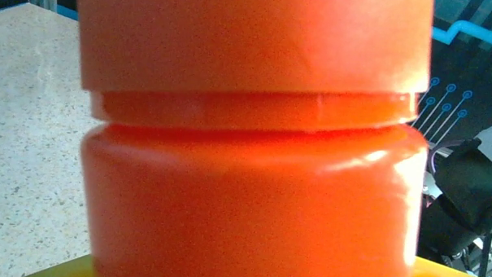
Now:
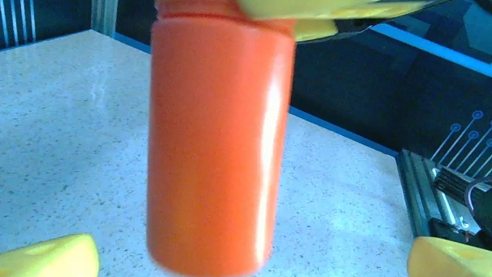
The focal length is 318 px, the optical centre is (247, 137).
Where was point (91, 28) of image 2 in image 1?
[28, 0]
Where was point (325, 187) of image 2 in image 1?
hidden
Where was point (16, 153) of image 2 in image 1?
out of view
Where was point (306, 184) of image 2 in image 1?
hidden
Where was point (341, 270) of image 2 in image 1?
hidden
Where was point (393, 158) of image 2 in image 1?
hidden
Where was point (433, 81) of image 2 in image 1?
hidden
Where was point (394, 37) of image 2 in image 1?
hidden
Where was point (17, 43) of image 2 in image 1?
out of view
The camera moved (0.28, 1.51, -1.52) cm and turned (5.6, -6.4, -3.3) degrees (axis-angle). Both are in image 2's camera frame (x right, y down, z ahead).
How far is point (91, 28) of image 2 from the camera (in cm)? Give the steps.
In image 1: (28, 0)
Lens distortion: small
Corrected for the turn = (28, 0) rotated by (-5.6, 6.4, 3.3) degrees = (90, 33)
Parallax in y = 33 - 28 = 5 px, too small to triangulate
Depth by eye ≈ 72.4 cm
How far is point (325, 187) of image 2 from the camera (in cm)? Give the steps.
In image 1: hidden, so can't triangulate
Depth by eye ≈ 47.7 cm
